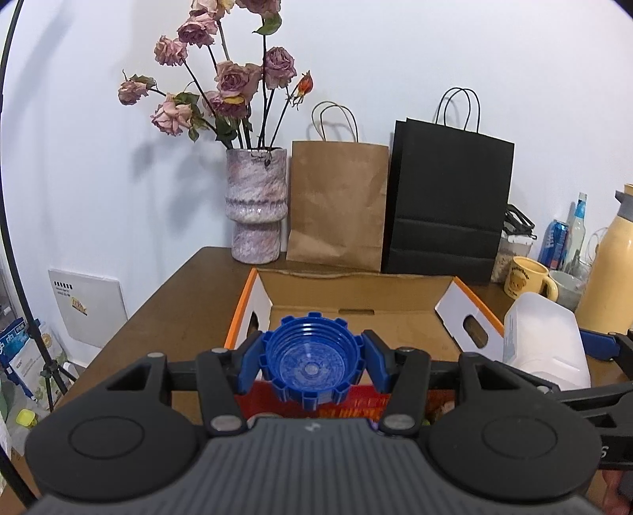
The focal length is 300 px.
### How far back from the lens is the spot at (292, 293)? Roughly is fine.
Its depth is about 47 cm.

### How far is the spot at (364, 392) from where the picture was taken? Roughly is fine.
Roughly 24 cm from the viewpoint.

### The spot at (262, 197): more than 80 cm from the lens or not? Return a boolean.
False

### How far is the spot at (480, 80) from where the picture was taken? Roughly is fine.
It's roughly 53 cm from the lens.

### Along the viewing direction, how far away is the spot at (133, 147)? Roughly is fine.
About 65 cm.

### Find the depth of the spot at (207, 26). Roughly is fine.
Looks like 33 cm.

### Is the spot at (205, 238) more distant from the camera than 50 cm? Return a boolean.
True

